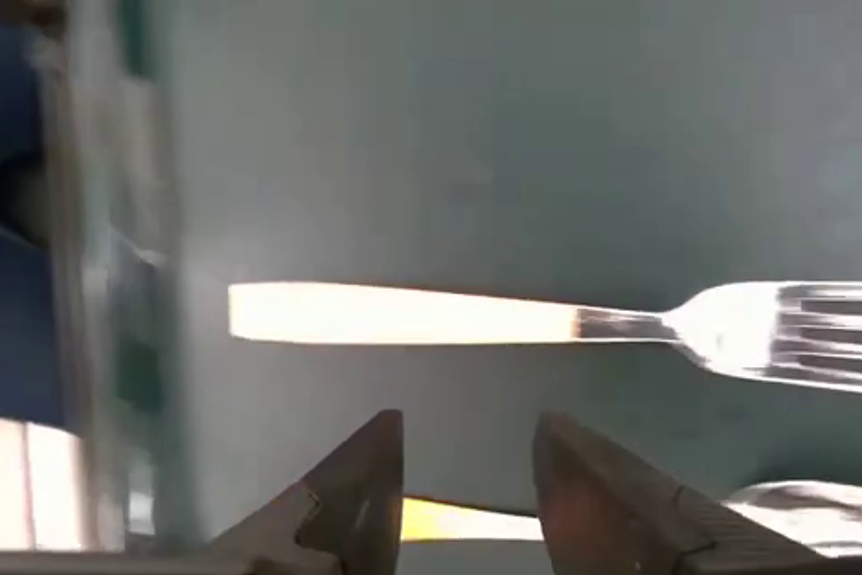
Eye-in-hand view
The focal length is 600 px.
Query: In the direction the gripper is pointing, how far off is the fork at (748, 329)? Tell me briefly.
Result: Around 42 millimetres forward.
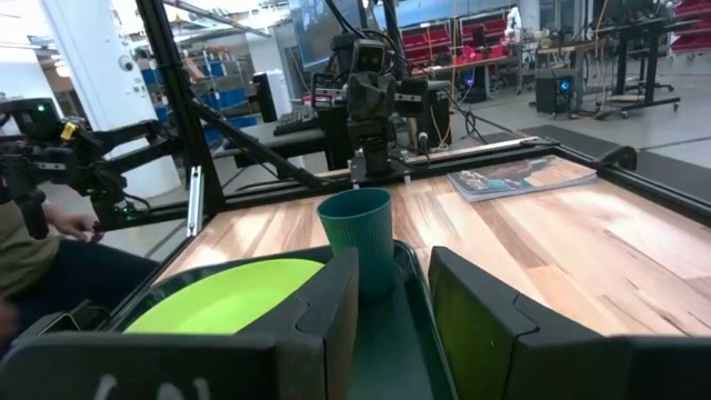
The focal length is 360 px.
Query: In the direction the gripper is pointing, how far off is the cup at (357, 226)? Tell me briefly.
Result: Around 247 millimetres forward.
